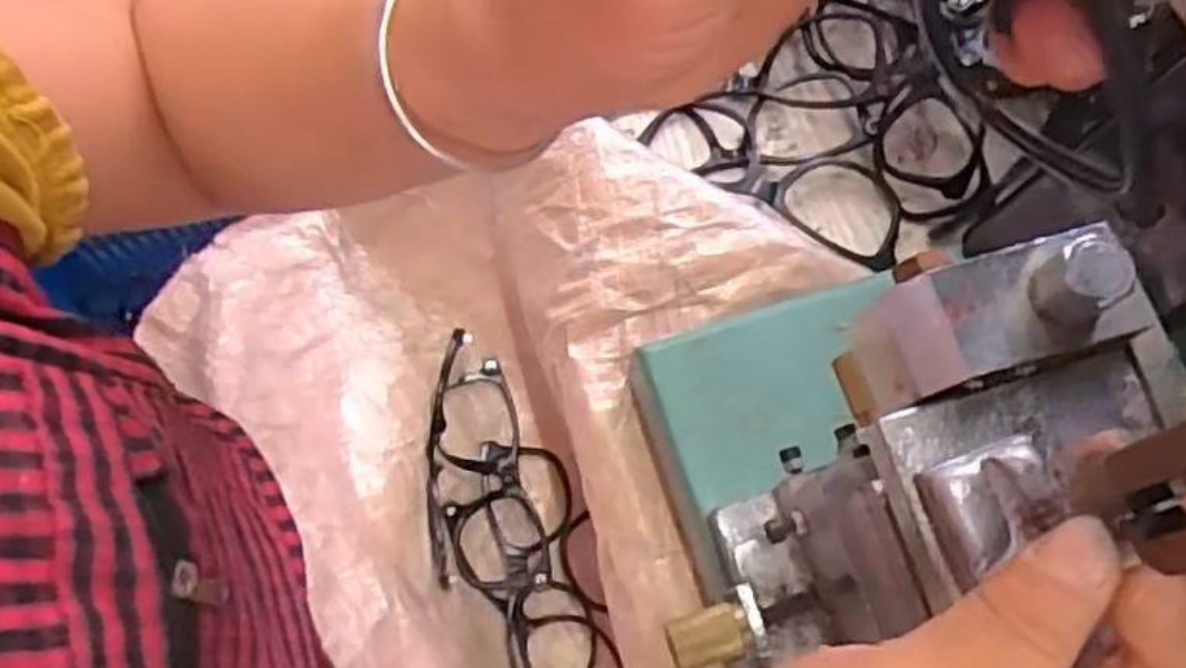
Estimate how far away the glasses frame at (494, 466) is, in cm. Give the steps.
Edges: (463, 328), (445, 589)
Actual size ≈ 14.7 cm
Size in pixels = √((463 − 445)² + (589 − 328)²) = 262 px
Focal length ≈ 960 px
Depth = focal length × actual size / size in pixels = 960 × 14.7 / 262 = 53.9 cm
